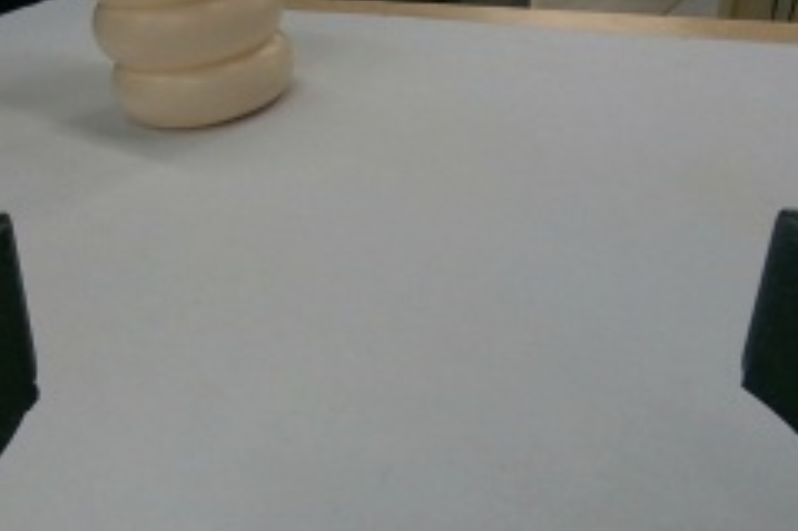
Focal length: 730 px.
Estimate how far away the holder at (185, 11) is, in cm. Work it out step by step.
Physical size ≈ 9.7 cm
Edges: (94, 31), (281, 0)
Size in the image = √((281 - 94)² + (31 - 0)²) = 190 px
Depth = focal length · physical size / size in the image = 730 · 9.7 / 190 = 37.3 cm
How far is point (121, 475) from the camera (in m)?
0.191
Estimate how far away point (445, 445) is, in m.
0.184
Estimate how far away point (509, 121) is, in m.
0.342
